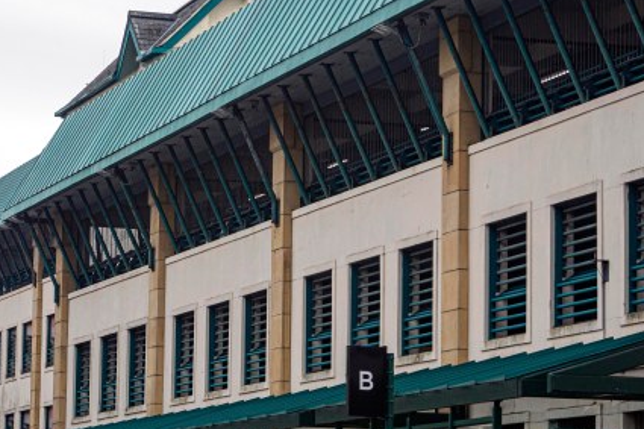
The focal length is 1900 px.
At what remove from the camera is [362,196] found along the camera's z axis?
32.4m

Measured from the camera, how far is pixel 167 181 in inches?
1630

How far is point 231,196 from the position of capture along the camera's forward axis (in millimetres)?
38038

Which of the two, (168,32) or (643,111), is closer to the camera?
(643,111)

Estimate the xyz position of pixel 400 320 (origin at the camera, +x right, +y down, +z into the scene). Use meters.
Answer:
(1.27, 1.72, 30.76)

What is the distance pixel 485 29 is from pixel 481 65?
752mm

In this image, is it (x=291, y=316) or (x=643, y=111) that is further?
(x=291, y=316)

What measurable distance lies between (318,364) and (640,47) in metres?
10.7

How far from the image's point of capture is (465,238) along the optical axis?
2893 cm

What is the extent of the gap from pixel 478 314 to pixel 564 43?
4451 mm

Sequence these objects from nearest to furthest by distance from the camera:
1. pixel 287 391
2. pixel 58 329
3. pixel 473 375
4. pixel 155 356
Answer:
1. pixel 473 375
2. pixel 287 391
3. pixel 155 356
4. pixel 58 329

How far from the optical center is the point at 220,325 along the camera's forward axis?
39.4m

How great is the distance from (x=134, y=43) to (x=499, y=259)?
28.4 metres

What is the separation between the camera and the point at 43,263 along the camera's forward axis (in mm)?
51841

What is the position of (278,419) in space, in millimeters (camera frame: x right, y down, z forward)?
(-640, 2980, 27625)

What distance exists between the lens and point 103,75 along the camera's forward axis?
60.2 metres

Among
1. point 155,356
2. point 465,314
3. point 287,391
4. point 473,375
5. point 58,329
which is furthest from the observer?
point 58,329

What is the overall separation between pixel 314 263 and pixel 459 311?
6.25 m

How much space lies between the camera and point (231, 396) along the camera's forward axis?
124ft

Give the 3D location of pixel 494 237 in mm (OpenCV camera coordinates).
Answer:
(2582, 341, 28501)

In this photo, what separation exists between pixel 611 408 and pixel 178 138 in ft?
53.7

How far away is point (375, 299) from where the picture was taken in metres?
32.3

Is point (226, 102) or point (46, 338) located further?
point (46, 338)
